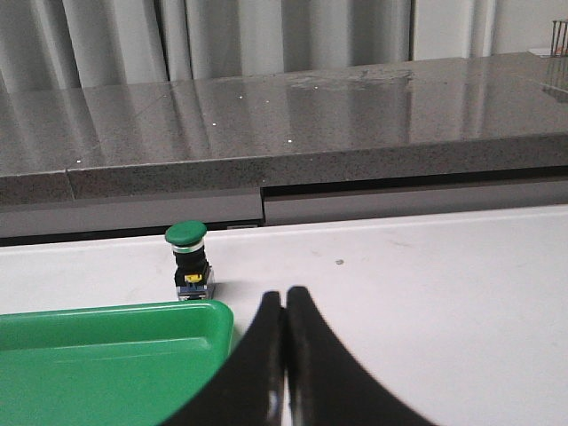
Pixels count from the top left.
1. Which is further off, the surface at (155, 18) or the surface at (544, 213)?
The surface at (155, 18)
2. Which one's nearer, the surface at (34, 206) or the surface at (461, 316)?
The surface at (461, 316)
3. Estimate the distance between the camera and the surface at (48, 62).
1.107 m
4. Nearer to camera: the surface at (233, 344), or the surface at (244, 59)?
The surface at (233, 344)
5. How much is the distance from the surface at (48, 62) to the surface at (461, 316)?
1.129 m
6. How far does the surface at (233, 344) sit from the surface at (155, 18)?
0.917 m
